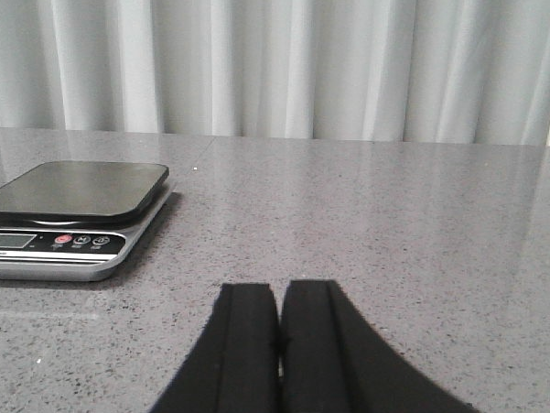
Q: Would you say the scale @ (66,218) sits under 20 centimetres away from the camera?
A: Nope
